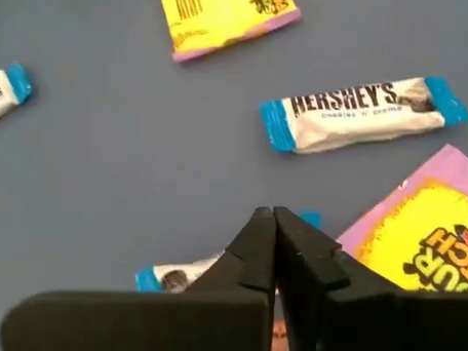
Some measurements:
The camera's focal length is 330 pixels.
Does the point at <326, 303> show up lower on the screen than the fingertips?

Yes.

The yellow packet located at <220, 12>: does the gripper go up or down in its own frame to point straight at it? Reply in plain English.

Shift up.

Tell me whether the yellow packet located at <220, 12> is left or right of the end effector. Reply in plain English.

Going by the photo, left.

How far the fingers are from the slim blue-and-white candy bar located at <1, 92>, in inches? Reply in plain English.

Approximately 8.3 inches.

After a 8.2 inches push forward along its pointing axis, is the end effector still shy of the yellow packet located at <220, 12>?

no

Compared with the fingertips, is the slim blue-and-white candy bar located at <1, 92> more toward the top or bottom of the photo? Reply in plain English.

The slim blue-and-white candy bar located at <1, 92> is nearer the top of the photo than the fingertips.

